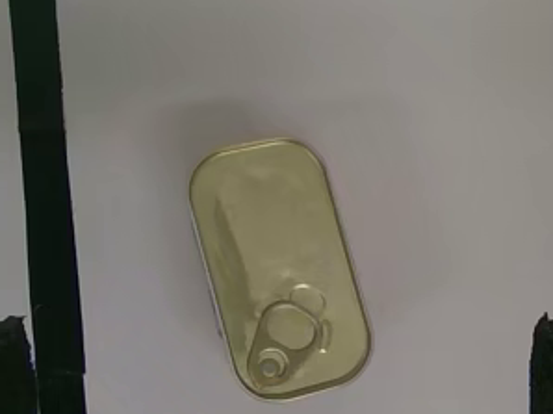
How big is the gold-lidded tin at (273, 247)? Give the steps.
Physical size ≈ 10.0 cm
Opposite edges: (245, 143), (312, 392)
Apparent size = √((312 - 245)² + (392 - 143)²) = 258 px
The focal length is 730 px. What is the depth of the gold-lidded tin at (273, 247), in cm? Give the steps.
Distance = focal length × physical size / apparent size = 730 × 10.0 / 258 = 28.3 cm
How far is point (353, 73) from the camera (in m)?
0.35
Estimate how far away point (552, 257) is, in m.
0.36
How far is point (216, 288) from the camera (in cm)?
27.8
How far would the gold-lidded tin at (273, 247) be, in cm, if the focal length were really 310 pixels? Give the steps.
Distance = focal length × physical size / apparent size = 310 × 10.0 / 258 = 12.0 cm
